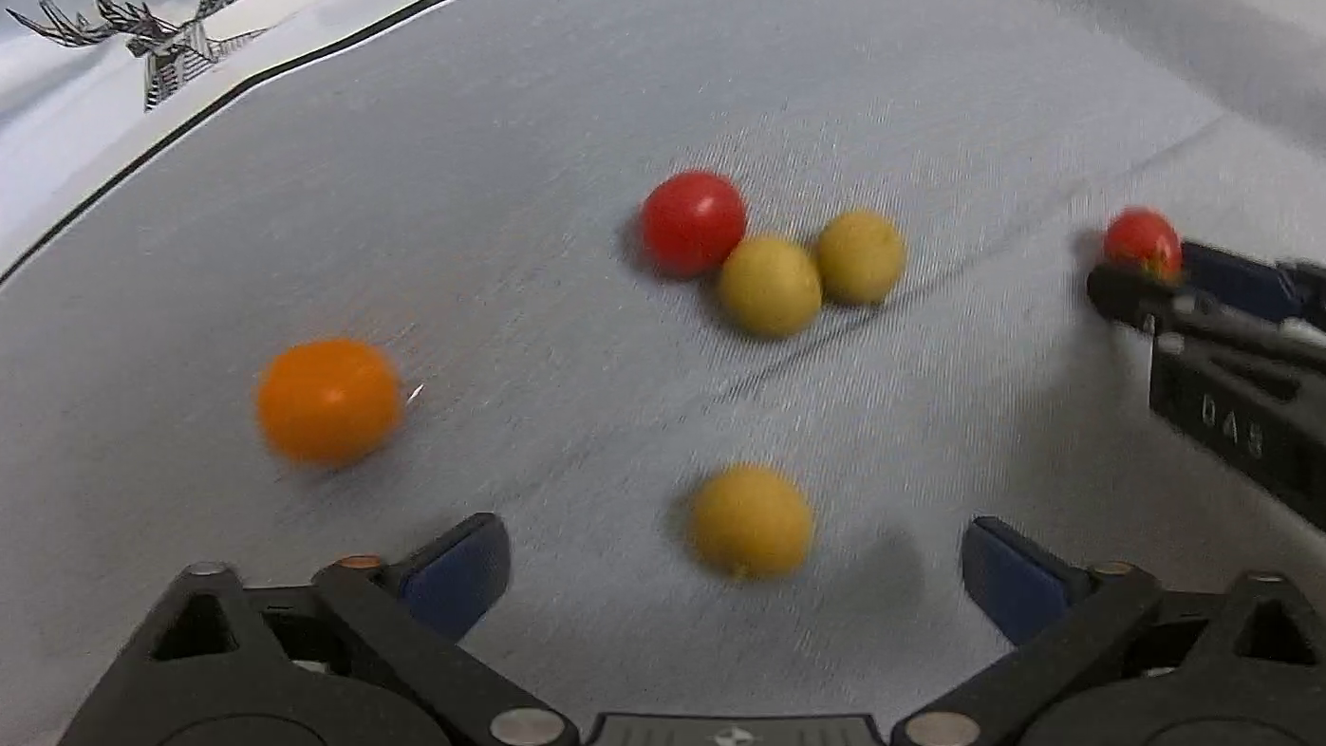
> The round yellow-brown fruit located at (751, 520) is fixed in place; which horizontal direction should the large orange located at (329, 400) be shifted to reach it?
right
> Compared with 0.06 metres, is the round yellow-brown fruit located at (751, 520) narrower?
yes
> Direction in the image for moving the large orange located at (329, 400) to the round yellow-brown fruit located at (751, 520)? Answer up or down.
down
